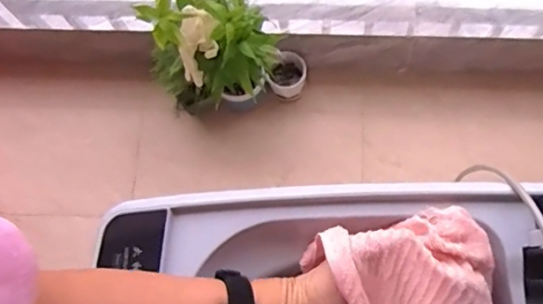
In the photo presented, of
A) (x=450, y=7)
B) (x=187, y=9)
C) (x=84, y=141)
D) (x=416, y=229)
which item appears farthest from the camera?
(x=84, y=141)

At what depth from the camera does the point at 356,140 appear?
147.3 centimetres

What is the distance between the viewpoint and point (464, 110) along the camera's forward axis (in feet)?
4.638

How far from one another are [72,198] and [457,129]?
1.117 metres

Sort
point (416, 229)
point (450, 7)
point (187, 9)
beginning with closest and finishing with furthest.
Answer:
point (416, 229) < point (187, 9) < point (450, 7)

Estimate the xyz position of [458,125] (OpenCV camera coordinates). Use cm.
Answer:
(52.7, -7.5, 141.3)

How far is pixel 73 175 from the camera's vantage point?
5.142 ft

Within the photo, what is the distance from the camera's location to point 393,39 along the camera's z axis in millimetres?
1318

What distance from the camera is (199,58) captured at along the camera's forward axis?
1.111m

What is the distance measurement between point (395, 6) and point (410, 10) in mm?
38

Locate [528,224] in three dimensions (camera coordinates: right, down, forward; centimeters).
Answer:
(22.6, 6.3, 43.1)

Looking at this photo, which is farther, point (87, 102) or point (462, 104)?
point (87, 102)

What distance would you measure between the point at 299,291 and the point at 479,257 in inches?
6.02

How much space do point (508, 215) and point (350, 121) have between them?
1.039 m

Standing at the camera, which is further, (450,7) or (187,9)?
(450,7)

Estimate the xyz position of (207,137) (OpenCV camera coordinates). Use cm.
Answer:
(-17.7, -4.0, 149.5)

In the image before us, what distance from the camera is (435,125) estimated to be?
4.688 ft

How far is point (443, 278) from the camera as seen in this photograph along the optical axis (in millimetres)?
400

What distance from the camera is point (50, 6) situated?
1.574 m

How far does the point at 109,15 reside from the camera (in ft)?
4.894

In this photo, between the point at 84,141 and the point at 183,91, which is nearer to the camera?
the point at 183,91

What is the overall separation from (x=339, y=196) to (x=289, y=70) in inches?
39.80

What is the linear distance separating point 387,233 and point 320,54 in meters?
1.031
